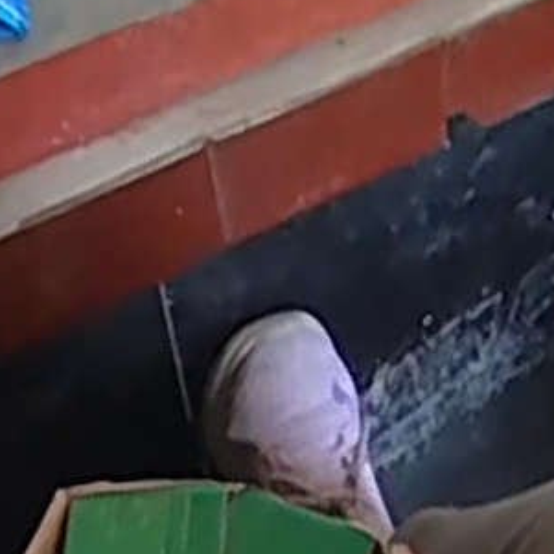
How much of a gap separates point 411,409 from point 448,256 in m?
0.131

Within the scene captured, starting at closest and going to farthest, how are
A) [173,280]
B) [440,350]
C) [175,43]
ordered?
[175,43]
[173,280]
[440,350]

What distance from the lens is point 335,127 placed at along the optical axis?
0.708m

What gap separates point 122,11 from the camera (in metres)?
0.641

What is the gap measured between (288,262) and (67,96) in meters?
0.202

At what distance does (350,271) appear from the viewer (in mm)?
839

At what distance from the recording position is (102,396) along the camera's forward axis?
0.817 meters

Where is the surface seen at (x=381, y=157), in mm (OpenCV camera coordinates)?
(59, -67, 751)

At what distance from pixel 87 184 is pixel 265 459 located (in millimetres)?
240

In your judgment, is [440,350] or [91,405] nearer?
[91,405]

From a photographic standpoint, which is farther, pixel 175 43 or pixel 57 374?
pixel 57 374

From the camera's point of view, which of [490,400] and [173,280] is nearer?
[173,280]

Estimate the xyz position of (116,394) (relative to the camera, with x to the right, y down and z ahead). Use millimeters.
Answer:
(-96, 71, 816)

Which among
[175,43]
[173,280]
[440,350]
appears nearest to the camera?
[175,43]

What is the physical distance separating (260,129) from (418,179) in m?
0.163

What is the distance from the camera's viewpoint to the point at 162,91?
66.7 centimetres

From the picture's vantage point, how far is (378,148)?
2.436 ft

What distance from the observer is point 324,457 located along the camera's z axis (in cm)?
81.4

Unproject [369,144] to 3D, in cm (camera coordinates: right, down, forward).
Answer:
(5.0, -7.2, 73.5)

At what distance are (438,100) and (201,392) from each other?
22.6cm

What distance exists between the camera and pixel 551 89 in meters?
0.800

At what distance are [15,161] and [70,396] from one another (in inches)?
8.27

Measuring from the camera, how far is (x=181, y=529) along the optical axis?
22.07 inches
